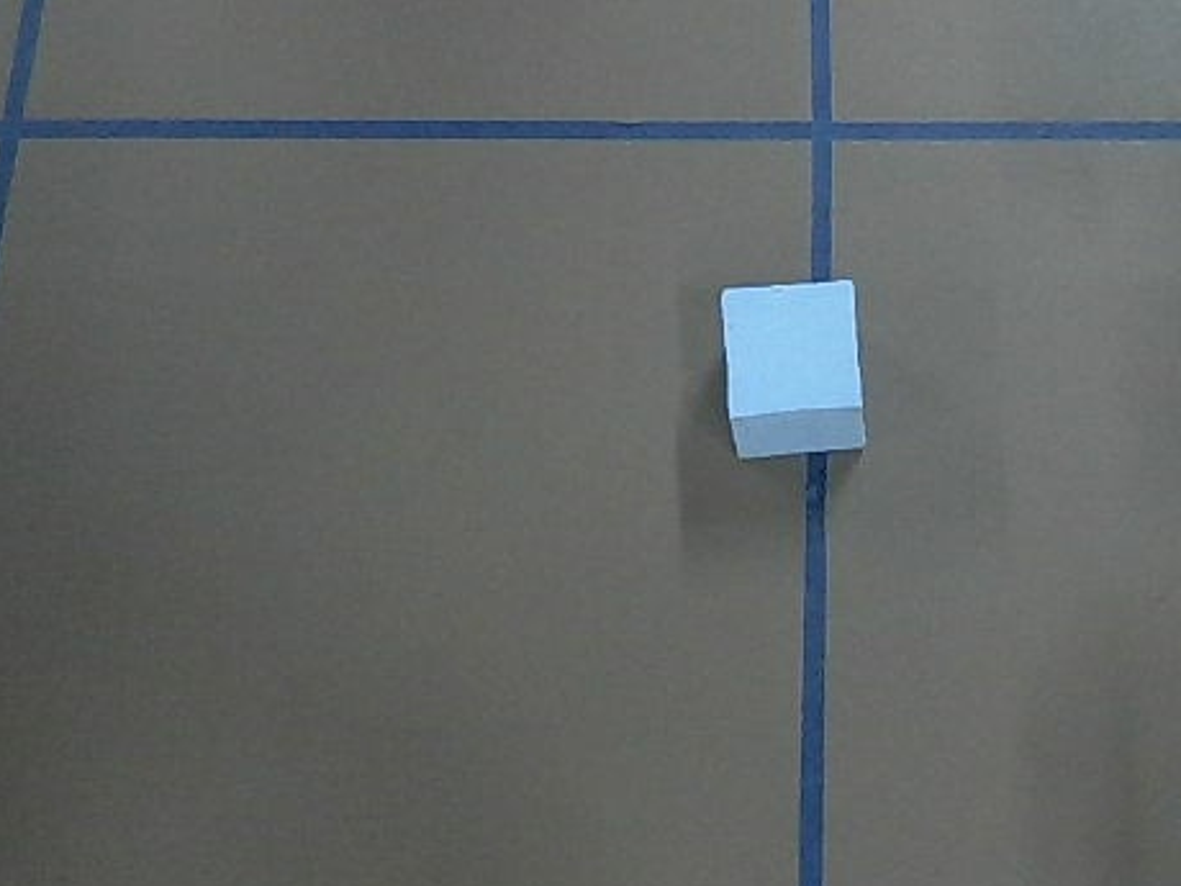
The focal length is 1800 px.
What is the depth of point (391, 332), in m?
0.860
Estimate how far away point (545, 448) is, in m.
0.842
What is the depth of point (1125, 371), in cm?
85.7
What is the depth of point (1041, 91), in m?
0.905
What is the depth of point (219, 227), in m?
0.881
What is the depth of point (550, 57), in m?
0.913
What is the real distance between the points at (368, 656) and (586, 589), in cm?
10.0
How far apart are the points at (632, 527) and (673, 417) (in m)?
0.057
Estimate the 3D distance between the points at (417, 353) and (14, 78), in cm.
25.7
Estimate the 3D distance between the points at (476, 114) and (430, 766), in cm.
32.1
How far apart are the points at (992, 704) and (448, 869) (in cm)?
24.6
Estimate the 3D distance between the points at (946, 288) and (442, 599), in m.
0.276
